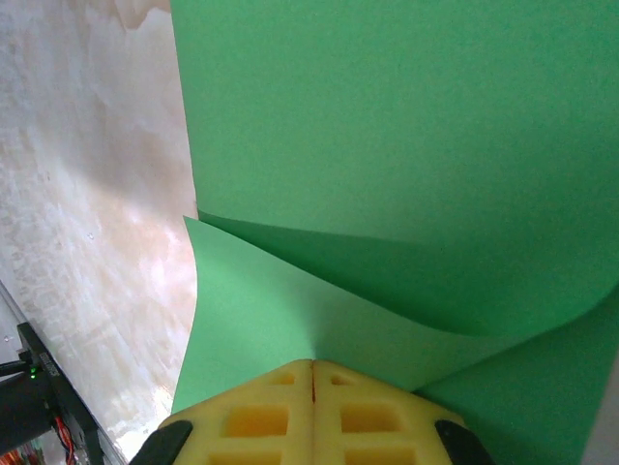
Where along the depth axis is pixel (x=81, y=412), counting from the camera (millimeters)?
Approx. 317 millimeters
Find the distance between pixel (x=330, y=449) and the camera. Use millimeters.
Approx. 57 millimeters
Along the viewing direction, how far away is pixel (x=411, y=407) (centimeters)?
Approx. 6.8 centimeters
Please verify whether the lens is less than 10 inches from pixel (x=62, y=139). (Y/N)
Y
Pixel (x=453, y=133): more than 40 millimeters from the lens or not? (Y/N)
Y
